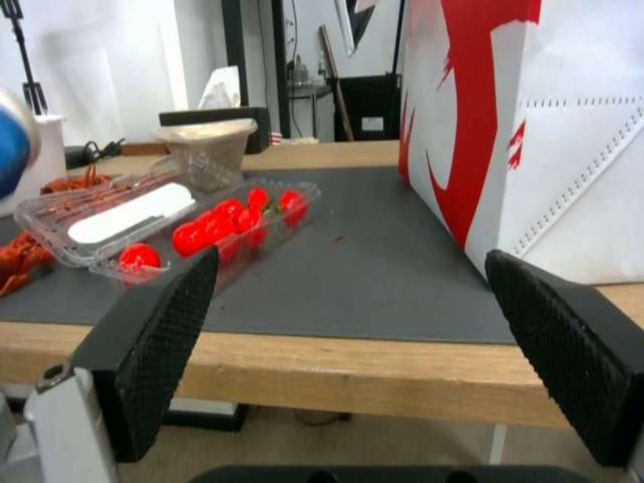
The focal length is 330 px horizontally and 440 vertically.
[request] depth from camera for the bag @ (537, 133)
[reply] 8.0 inches
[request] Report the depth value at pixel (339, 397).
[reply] 7.3 inches
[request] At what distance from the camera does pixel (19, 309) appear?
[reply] 10.2 inches
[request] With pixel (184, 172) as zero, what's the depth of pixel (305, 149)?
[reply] 12.7 inches
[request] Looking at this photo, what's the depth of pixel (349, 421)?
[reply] 44.6 inches
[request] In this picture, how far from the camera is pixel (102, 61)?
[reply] 32.6 inches
